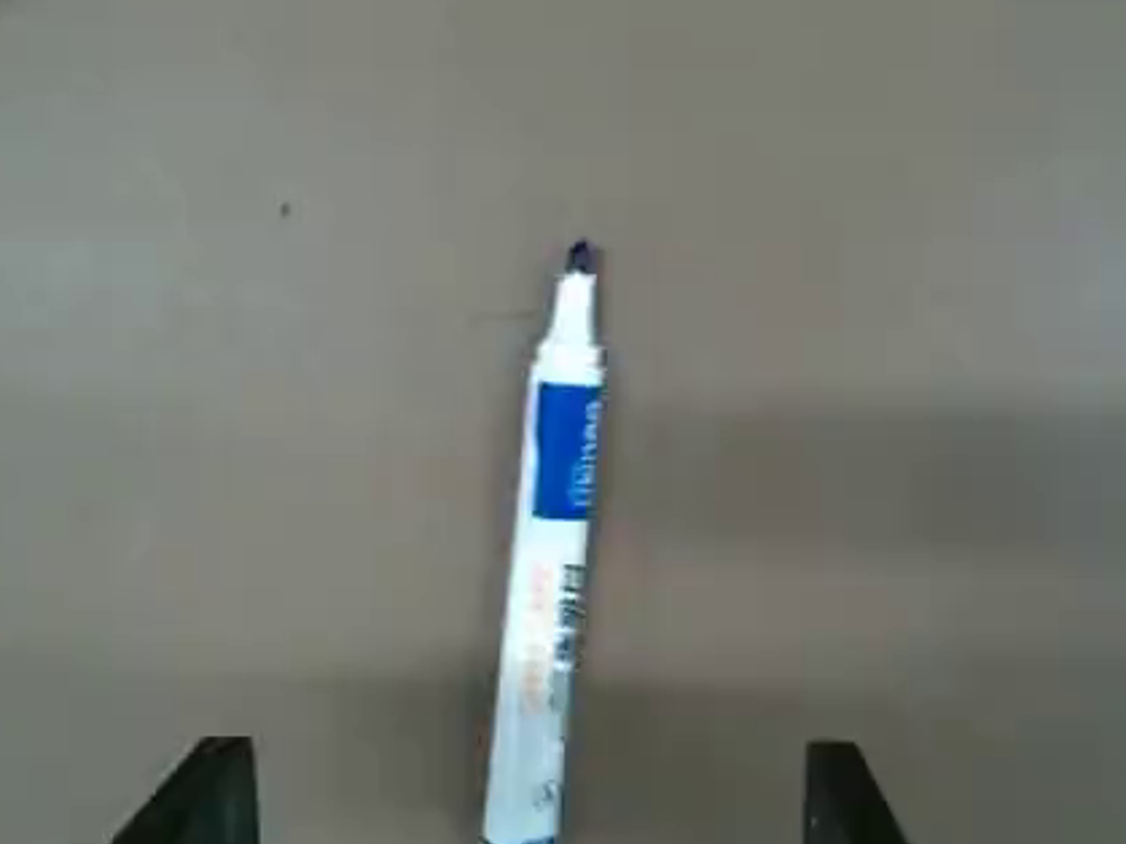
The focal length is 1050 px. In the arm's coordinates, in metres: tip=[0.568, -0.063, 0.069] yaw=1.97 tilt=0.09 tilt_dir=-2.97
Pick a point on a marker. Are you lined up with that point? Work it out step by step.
Marker: at (546, 579)
Where the gripper would land: (550, 658)
Offset right in the image ~ -0.001 m
Offset up in the image ~ 0.017 m
Image right, in the arm's axes = (cos(yaw), sin(yaw)) = (cos(1.97), sin(1.97)) = (-0.389, 0.921)
Image up, in the arm's axes = (-sin(yaw), cos(yaw)) = (-0.921, -0.389)
Move = offset right * image right + offset up * image up = -0.001 * (-0.389, 0.921) + 0.017 * (-0.921, -0.389) = (-0.015, -0.008) m
New position = tip + move = (0.568, -0.063) + (-0.015, -0.008) = (0.553, -0.071) m
Length of the move = sqrt((-0.015)**2 + (-0.008)**2) = 0.017 m
Lined up (within 0.02 m)? 0.017 < 0.02, so yes
